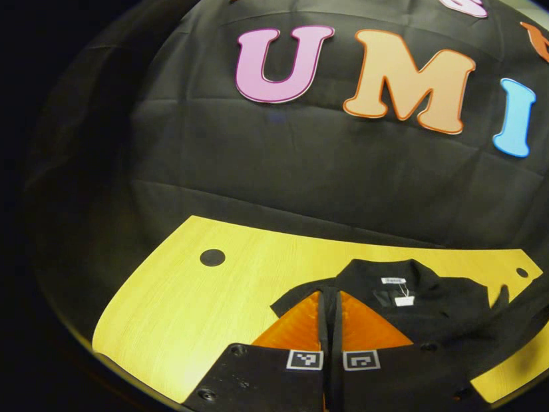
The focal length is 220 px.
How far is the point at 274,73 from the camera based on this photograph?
47.8 cm

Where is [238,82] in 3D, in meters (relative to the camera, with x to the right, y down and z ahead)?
(-0.136, -0.404, 0.525)

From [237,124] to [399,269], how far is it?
0.586 meters

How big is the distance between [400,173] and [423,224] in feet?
0.623

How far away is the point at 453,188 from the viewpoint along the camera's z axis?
1.315 ft

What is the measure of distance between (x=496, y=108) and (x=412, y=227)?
18.75 inches

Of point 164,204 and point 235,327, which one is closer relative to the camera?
point 235,327

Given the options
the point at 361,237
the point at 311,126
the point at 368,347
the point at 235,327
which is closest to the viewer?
the point at 368,347

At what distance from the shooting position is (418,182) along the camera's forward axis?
0.442 m

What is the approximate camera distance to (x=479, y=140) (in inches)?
12.41

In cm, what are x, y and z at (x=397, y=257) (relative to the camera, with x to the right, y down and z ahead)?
(26.6, 13.5, 39.7)

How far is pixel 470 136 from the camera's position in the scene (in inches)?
12.82

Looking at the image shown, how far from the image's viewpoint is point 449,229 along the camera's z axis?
44.7 cm

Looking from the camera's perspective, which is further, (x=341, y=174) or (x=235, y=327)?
(x=341, y=174)

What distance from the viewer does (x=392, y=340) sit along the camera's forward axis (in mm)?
72

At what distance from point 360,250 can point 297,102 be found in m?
0.443

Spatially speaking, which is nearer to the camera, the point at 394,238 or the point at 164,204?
the point at 394,238

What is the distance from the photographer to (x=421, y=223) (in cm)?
48.2

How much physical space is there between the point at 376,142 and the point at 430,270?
363 mm

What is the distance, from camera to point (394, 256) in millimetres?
400

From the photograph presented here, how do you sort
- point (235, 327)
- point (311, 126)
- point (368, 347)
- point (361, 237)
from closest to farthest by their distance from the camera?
point (368, 347)
point (235, 327)
point (311, 126)
point (361, 237)

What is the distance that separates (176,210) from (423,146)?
825 mm

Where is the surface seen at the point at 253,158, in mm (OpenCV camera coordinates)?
(-64, -153, 591)
